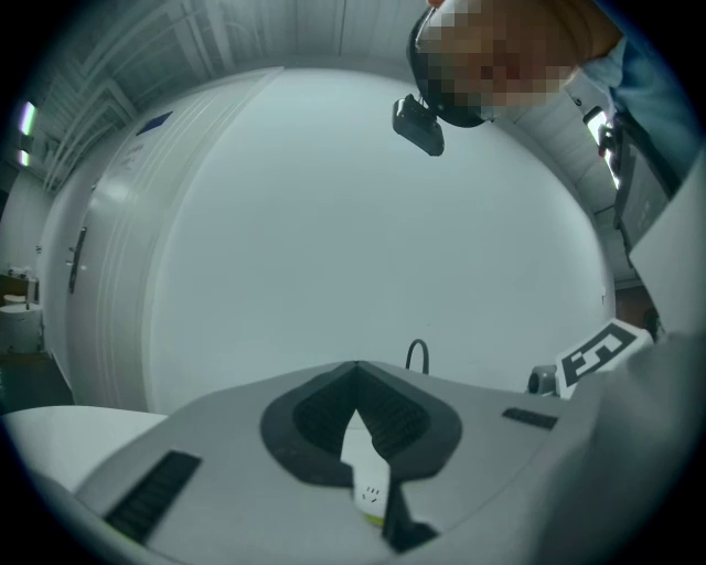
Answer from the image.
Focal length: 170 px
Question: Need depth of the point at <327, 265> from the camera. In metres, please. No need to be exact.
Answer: 0.32 m

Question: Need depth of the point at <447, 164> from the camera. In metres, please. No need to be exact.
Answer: 0.41 m

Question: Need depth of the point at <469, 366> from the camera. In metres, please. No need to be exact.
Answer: 0.33 m

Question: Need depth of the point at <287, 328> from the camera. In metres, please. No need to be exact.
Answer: 0.29 m

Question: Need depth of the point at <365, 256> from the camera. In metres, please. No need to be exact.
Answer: 0.33 m

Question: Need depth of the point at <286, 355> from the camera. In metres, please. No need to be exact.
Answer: 0.29 m

